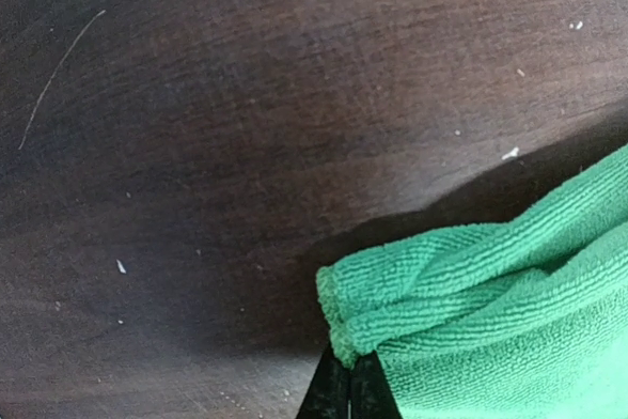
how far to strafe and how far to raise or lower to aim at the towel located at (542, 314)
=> right: 50 millimeters, then up: 20 millimeters
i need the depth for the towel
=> approx. 79 millimeters
